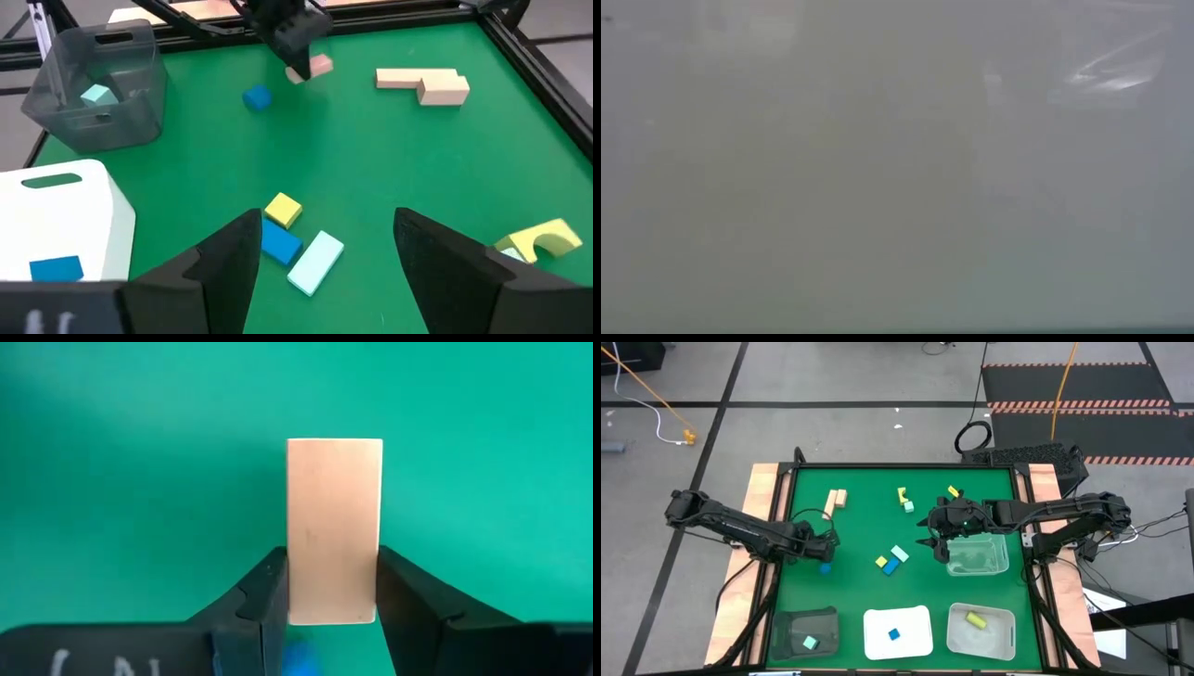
> Tell me the along-axis distance from the gripper's tips to the bar @ (315, 67).
roughly 14.0 in
> Which direction along the image's vertical axis must the gripper shift to point at the bar @ (315, 67)?
up
